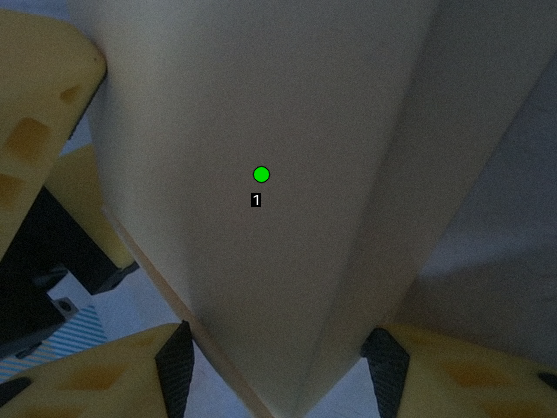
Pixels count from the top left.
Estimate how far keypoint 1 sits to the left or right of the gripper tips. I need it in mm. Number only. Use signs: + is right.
-4
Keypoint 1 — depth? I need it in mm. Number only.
59
